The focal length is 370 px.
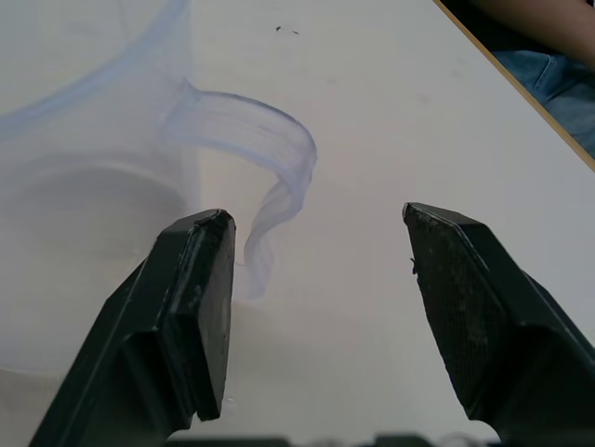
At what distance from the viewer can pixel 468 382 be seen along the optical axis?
6.8 cm

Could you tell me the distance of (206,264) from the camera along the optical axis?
0.222ft

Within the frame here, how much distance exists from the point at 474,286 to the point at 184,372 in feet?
0.17

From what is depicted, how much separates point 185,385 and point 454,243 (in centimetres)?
5.7

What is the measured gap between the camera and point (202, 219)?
7.8 centimetres

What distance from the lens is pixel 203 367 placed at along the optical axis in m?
0.06

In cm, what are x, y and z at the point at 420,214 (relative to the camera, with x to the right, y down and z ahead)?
(3.0, -0.1, 9.0)

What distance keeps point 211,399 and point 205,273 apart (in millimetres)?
23

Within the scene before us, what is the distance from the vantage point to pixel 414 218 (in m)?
0.10

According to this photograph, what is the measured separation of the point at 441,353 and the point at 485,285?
0.98 inches

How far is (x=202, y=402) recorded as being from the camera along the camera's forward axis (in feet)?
0.22

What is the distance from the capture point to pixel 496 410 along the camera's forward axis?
0.213 feet

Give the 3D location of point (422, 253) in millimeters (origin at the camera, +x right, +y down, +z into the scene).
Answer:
(31, 8, 90)

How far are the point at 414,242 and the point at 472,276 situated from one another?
1.23 inches

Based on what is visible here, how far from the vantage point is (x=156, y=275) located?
6.3cm

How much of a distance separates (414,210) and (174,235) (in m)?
0.06

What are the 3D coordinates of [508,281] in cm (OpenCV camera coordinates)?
(3.5, 1.0, 6.1)

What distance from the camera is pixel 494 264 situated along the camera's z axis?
6.4cm
